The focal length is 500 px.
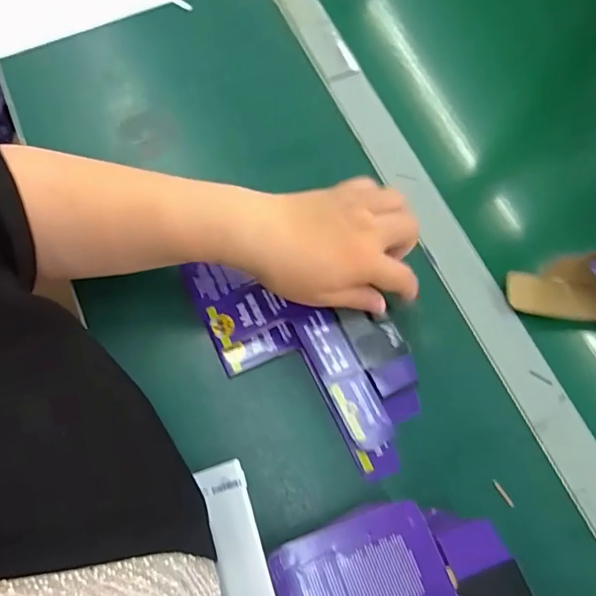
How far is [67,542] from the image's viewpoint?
0.647 ft

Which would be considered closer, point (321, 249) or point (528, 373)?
point (321, 249)

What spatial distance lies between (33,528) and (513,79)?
3.152ft

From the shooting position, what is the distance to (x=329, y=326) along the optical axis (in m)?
0.402

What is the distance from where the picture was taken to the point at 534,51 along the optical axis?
0.851 metres

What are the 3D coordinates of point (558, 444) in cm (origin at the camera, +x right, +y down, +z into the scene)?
(19.9, 11.5, 40.3)

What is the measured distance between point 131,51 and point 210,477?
1.474 feet

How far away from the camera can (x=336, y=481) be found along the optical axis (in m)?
0.371

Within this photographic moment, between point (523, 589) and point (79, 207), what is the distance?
0.376 metres

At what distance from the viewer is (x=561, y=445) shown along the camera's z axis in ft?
1.323

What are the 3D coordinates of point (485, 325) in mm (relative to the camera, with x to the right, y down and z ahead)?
(152, 25, 433)

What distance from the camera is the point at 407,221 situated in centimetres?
37.9

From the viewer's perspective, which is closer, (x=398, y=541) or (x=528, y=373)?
(x=398, y=541)

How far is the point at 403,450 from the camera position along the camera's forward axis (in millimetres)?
403

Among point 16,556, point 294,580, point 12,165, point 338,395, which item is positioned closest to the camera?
point 16,556

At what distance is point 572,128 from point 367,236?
1.870ft

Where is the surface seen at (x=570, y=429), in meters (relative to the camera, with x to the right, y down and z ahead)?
(0.210, 0.105, 0.408)

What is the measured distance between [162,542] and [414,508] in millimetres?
167

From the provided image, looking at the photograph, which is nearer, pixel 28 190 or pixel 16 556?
pixel 16 556

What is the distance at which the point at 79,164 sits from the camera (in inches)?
13.44

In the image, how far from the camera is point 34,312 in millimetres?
232

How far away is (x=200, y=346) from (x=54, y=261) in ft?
0.429

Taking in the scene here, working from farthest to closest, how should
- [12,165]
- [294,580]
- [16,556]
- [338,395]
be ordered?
[338,395] > [12,165] > [294,580] > [16,556]
